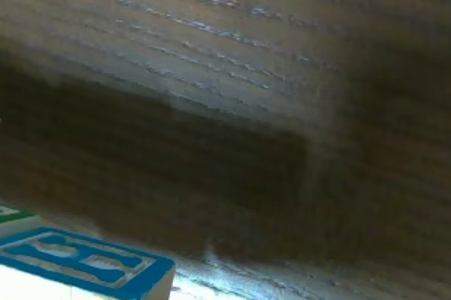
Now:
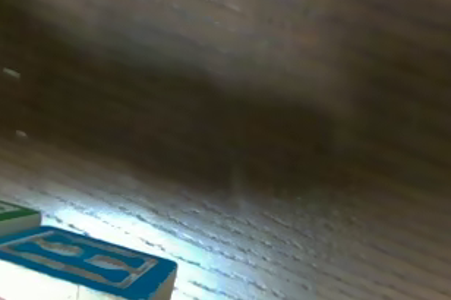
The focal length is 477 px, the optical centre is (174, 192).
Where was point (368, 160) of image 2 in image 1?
[402, 125]
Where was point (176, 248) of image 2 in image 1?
hidden
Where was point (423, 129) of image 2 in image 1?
out of view
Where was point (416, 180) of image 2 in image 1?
out of view
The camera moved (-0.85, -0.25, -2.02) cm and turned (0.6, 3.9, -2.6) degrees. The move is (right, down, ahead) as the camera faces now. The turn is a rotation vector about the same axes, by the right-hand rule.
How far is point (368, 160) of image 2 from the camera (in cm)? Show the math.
Match in image 1: (402, 125)
Lens distortion: small
Corrected for the turn = (402, 125) rotated by (-0.6, -3.9, 2.6) degrees = (366, 141)
Parallax in y = 141 - 160 = -19 px
Pixels from centre = 141 - 192 = -51 px
Depth = (focal length × move down - pixels from centre × move ahead) / parallax = (477 × (-0.25) - (-51) × (-2.02)) / (-19) = (-119.25 - 103.02) / (-19) = -222.27 / (-19) = 11.7 cm
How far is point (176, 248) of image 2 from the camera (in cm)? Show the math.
Match in image 1: hidden, so can't triangulate
Depth by eye ≈ 13.5 cm
